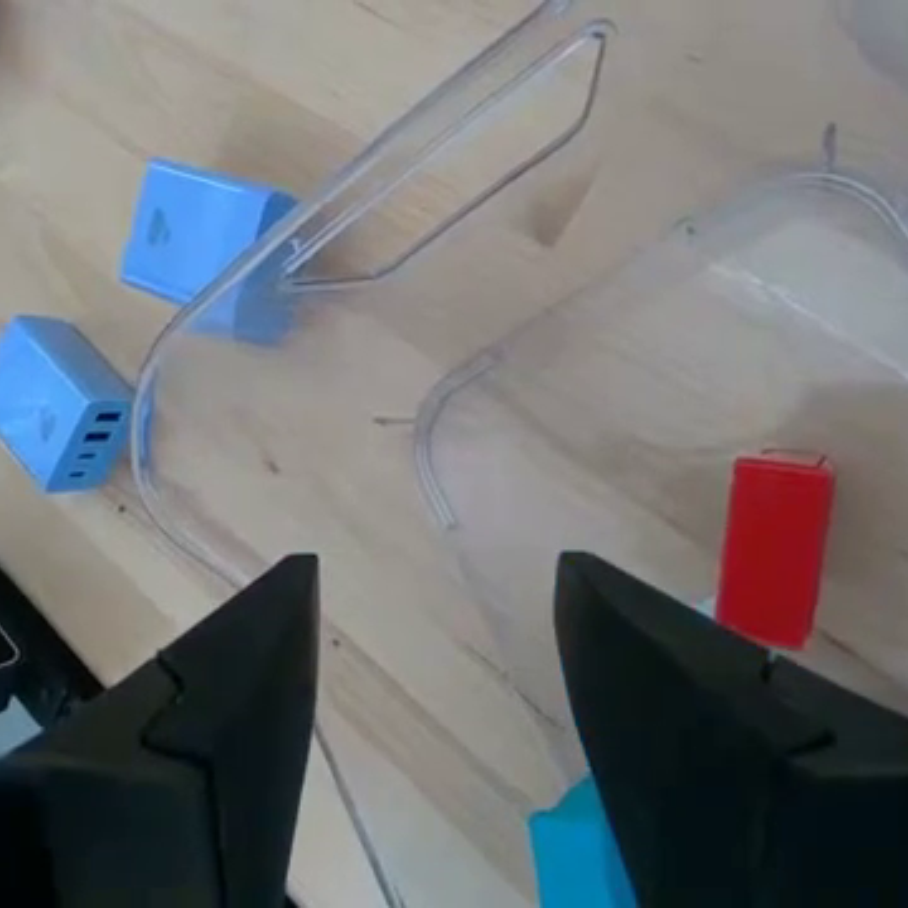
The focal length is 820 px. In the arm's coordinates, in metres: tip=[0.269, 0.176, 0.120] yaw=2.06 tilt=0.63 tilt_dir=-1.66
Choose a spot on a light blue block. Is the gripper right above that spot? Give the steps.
Light blue block: at (61, 402)
Going straight down, the gripper lands at: (663, 504)
Gap right in the image ≈ -0.207 m
Gap up in the image ≈ 0.029 m
Image right, in the arm's axes = (cos(yaw), sin(yaw)) = (cos(2.06), sin(2.06)) = (-0.470, 0.883)
Image up, in the arm's axes = (-sin(yaw), cos(yaw)) = (-0.883, -0.470)
Move = gap right × image right + gap up × image up = -0.207 × (-0.470, 0.883) + 0.029 × (-0.883, -0.470) = (0.072, -0.196) m
Target = tip + move = (0.269, 0.176) + (0.072, -0.196) = (0.341, -0.020) m
Distance to move = √(0.072² + (-0.196)²) = 0.209 m
Lined up (within 0.02 m)? 0.209 ≥ 0.02, so no
